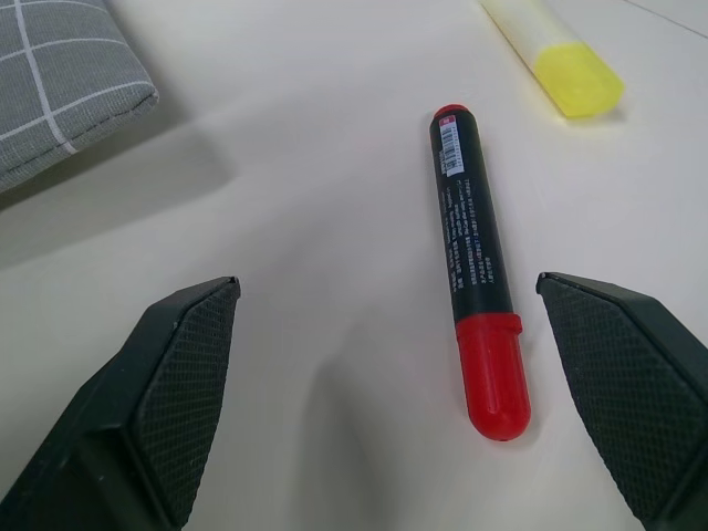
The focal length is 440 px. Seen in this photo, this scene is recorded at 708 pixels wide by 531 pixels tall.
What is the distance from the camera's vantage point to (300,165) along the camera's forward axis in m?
0.171

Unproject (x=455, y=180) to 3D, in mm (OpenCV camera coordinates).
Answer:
(38, -30, 153)

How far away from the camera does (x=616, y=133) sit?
0.588 ft

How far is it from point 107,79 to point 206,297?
4.91 inches

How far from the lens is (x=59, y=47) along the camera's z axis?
0.172 m

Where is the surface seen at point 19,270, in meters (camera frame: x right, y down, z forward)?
(-0.109, 0.002, 0.142)

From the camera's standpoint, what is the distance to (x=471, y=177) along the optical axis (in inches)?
6.02

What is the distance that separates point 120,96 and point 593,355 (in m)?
0.168

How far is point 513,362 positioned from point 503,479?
0.097ft

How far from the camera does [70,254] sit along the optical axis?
0.146 metres

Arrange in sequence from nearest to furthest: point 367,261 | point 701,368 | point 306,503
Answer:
point 701,368, point 306,503, point 367,261

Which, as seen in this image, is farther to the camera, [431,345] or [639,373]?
[431,345]

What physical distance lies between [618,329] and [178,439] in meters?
0.073

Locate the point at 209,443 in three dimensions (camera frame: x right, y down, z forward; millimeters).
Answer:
(-25, 32, 78)

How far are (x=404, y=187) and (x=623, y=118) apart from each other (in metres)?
0.104

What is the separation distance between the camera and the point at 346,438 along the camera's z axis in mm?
114

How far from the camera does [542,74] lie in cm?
19.0

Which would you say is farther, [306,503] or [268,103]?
[268,103]

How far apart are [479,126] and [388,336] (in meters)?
0.105

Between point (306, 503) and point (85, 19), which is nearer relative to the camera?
point (306, 503)

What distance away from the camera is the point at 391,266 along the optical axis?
144mm

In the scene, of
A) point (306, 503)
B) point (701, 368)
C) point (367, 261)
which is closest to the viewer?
point (701, 368)

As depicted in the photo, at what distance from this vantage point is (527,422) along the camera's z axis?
0.113 metres
